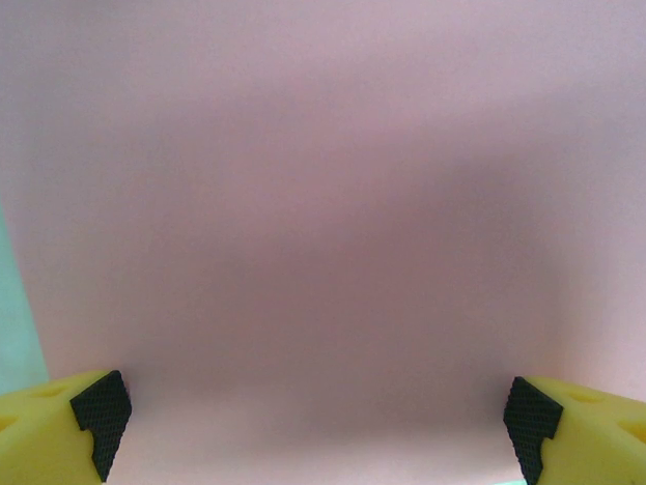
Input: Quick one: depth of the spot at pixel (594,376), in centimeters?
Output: 9.4 cm
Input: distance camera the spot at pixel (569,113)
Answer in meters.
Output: 0.088 m
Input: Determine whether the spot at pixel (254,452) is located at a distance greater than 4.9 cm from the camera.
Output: Yes
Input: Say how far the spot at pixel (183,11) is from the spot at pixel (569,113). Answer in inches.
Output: 3.3 in
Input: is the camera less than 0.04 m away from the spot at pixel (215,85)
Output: No
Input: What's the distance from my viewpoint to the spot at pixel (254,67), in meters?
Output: 0.086 m
